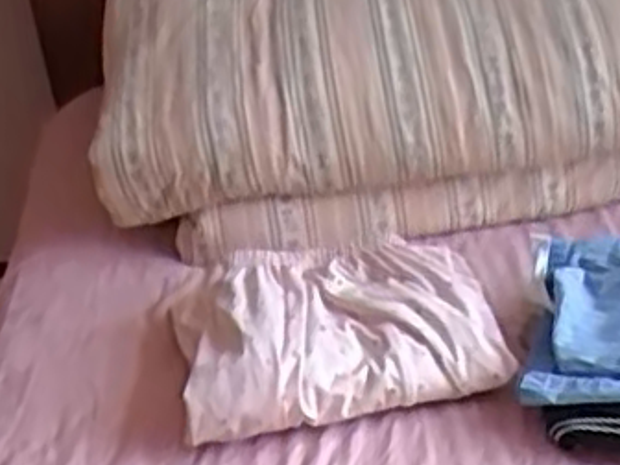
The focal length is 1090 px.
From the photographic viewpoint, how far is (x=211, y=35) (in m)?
1.228

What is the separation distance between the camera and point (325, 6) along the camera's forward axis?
1.206 metres

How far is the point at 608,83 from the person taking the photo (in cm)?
109.7

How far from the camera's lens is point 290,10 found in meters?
1.225

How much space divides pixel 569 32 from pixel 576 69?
0.049 meters

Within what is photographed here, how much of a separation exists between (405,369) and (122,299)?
35.1cm

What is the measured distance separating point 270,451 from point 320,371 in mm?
76

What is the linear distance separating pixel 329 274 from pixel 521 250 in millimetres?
231

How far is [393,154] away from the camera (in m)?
1.150

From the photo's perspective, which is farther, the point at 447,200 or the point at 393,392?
the point at 447,200

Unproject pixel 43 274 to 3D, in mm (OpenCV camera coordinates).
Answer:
(-278, 44, 1156)

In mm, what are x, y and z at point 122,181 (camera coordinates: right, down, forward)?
(-194, -53, 1148)

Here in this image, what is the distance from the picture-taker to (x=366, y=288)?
97.1 cm

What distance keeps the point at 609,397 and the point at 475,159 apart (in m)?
0.390

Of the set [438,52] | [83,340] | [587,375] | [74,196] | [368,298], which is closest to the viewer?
[587,375]

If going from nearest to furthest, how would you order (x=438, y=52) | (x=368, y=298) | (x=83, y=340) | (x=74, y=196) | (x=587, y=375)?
1. (x=587, y=375)
2. (x=368, y=298)
3. (x=83, y=340)
4. (x=438, y=52)
5. (x=74, y=196)

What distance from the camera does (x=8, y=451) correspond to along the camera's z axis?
3.028ft

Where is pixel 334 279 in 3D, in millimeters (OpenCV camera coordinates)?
(23, 43, 986)

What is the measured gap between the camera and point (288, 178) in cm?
114.1

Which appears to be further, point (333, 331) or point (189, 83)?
point (189, 83)

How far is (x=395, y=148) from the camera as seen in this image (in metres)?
1.145

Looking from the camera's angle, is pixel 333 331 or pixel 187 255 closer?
pixel 333 331

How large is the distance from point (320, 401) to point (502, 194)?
37.9 centimetres
